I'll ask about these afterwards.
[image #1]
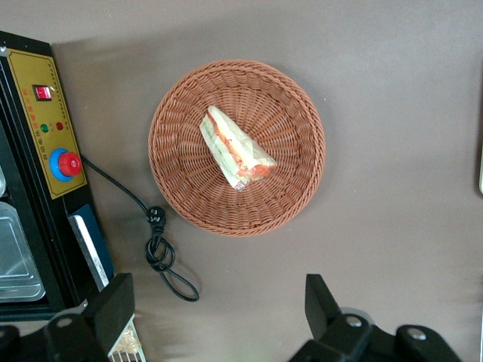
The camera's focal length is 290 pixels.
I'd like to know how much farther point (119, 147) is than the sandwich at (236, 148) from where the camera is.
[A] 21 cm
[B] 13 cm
[B] 13 cm
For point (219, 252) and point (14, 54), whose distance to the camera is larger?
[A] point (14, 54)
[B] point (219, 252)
[B] point (219, 252)
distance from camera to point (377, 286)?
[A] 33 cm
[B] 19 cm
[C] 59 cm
[C] 59 cm
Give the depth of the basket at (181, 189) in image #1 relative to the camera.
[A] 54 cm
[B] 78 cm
[A] 54 cm
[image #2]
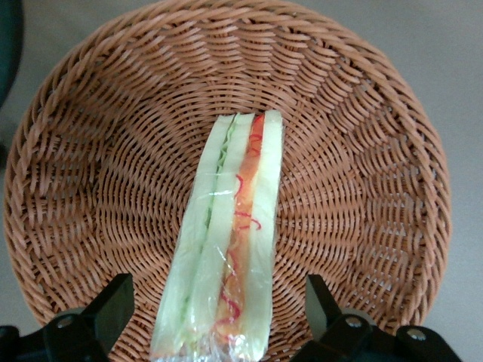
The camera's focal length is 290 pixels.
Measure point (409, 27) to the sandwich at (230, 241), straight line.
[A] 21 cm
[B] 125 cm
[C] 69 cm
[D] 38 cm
[A] 21 cm
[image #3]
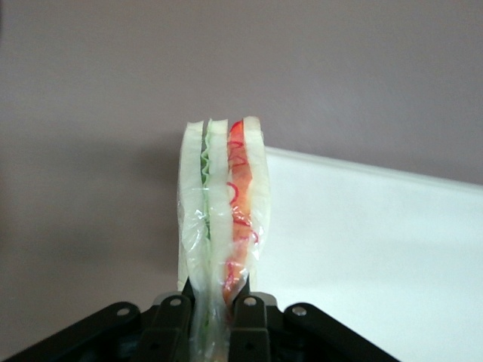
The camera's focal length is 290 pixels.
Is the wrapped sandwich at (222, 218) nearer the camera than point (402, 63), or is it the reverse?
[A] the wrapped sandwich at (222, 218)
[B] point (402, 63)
[A] the wrapped sandwich at (222, 218)
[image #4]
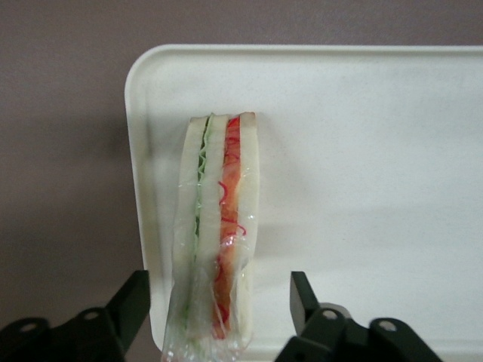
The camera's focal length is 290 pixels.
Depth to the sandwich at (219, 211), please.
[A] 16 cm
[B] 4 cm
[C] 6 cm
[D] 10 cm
[A] 16 cm
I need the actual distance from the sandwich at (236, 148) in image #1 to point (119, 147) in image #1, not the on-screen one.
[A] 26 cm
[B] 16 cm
[A] 26 cm
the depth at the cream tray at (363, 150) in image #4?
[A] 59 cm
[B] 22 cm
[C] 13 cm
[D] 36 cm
[B] 22 cm
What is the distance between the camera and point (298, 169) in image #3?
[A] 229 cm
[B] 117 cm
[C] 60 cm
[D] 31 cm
[D] 31 cm
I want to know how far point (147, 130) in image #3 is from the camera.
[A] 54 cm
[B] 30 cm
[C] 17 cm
[B] 30 cm
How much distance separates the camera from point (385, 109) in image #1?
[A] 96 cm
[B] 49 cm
[B] 49 cm
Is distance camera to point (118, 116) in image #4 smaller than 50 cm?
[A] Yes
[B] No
[A] Yes
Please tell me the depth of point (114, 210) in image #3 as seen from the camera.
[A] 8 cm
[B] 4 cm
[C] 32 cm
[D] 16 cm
[C] 32 cm
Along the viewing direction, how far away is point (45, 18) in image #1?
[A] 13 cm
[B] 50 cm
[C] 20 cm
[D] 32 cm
[B] 50 cm
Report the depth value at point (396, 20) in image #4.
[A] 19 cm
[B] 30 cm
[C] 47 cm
[A] 19 cm
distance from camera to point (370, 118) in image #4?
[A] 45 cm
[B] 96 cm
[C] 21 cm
[C] 21 cm
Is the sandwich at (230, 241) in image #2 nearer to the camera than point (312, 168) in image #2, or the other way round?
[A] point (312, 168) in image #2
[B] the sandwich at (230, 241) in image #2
[B] the sandwich at (230, 241) in image #2
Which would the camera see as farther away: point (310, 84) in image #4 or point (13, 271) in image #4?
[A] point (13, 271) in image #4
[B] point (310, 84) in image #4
[A] point (13, 271) in image #4
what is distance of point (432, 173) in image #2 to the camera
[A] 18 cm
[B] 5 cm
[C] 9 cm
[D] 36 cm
[A] 18 cm
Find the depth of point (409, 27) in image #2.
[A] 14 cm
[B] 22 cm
[B] 22 cm
